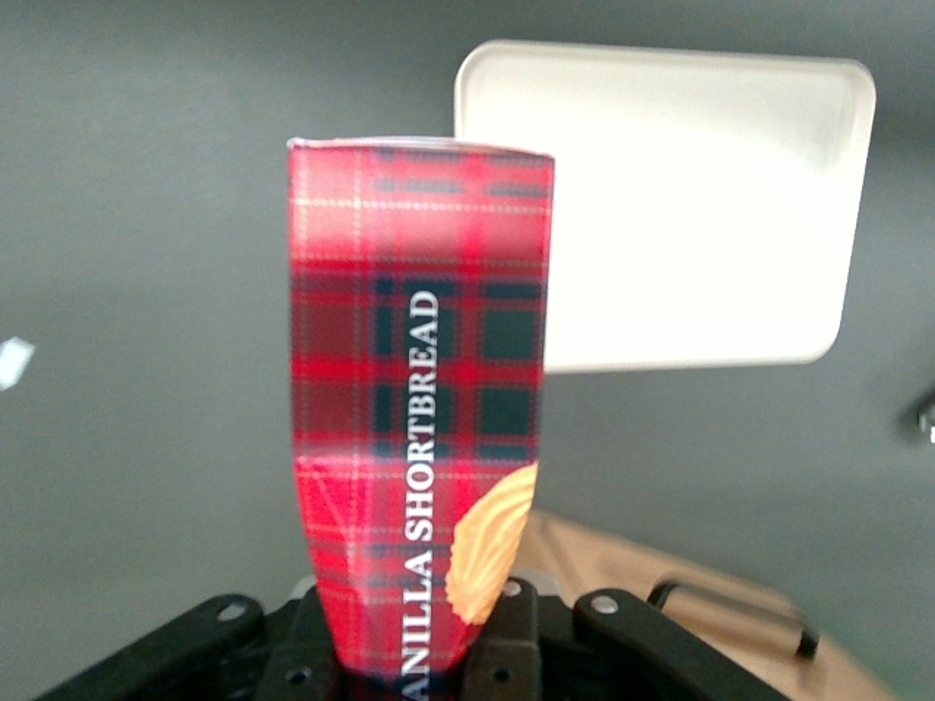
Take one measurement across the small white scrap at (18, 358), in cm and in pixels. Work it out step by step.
Real span ~ 3.5 cm
Edges: (18, 338), (18, 381)
Span in the image = 381 - 338 = 43 px
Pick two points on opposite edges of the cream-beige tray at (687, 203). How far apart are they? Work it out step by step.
Real span ~ 27.3 cm
Edges: (650, 368), (667, 52)
Span in the image = sqrt((667 - 650)**2 + (368 - 52)**2) = 316 px
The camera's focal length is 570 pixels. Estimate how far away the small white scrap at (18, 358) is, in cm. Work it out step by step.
Distance = focal length * real span / span in the image = 570 * 3.5 / 43 = 46.4 cm
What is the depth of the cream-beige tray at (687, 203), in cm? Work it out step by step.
Distance = focal length * real span / span in the image = 570 * 27.3 / 316 = 49.2 cm
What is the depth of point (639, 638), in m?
0.10
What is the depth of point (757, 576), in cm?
62.5
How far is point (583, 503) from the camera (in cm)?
56.3
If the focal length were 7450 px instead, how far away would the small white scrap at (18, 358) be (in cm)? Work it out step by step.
Distance = focal length * real span / span in the image = 7450 * 3.5 / 43 = 606.4 cm
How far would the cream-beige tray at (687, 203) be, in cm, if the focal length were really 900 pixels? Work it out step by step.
Distance = focal length * real span / span in the image = 900 * 27.3 / 316 = 77.8 cm
